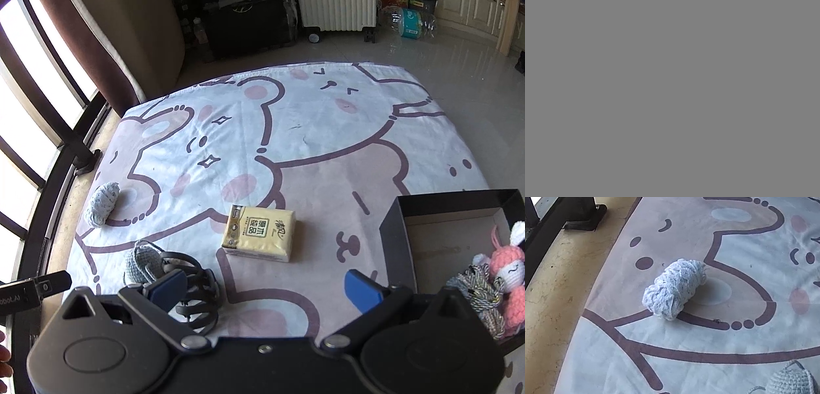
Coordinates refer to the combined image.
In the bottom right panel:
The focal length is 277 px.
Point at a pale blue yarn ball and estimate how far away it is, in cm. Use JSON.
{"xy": [674, 290], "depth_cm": 29.1}
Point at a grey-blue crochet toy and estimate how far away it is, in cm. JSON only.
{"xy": [787, 388], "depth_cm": 23.0}
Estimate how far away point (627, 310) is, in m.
0.326
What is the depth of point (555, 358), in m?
0.346
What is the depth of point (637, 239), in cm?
39.1
